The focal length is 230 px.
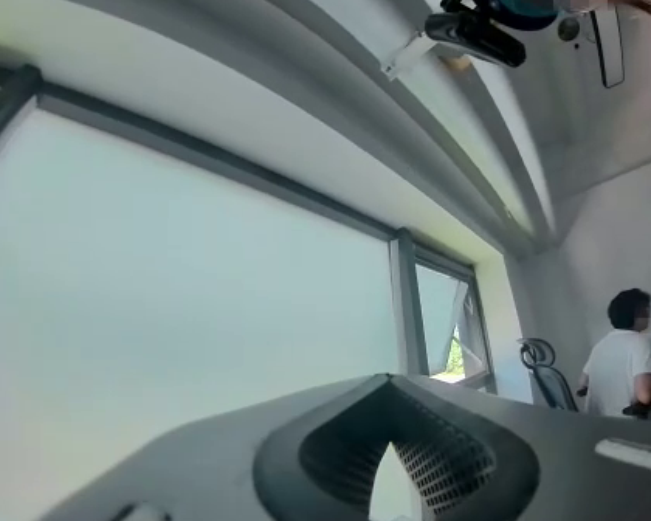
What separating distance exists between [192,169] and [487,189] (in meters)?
1.475

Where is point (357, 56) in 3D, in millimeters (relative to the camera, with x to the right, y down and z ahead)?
(65, -681, 640)

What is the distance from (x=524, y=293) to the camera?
68.74 inches

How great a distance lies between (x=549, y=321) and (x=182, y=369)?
2873 mm

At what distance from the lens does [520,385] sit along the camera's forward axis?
3.648ft

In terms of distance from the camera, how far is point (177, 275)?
2.129ft

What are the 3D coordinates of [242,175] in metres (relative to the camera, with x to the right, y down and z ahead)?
(-0.299, -0.292, 0.818)

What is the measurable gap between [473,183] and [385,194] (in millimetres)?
642

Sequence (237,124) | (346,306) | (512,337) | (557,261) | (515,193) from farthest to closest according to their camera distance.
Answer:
(557,261)
(512,337)
(515,193)
(346,306)
(237,124)

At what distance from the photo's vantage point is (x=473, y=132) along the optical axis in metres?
0.789

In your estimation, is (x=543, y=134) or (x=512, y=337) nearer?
(x=512, y=337)

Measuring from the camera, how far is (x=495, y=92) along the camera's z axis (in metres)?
0.614

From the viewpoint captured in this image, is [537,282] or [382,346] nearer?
[382,346]

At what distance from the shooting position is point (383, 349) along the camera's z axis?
97.9 cm

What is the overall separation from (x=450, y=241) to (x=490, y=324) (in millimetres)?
759

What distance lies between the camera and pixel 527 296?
6.087ft

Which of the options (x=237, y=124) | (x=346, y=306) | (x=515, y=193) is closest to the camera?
(x=237, y=124)

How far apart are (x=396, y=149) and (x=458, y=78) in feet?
1.286

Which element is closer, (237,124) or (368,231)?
(237,124)

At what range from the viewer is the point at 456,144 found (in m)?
0.911

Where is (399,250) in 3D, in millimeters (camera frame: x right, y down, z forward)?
(377, -54, 1167)

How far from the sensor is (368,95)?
0.768 metres

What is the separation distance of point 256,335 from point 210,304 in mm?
164
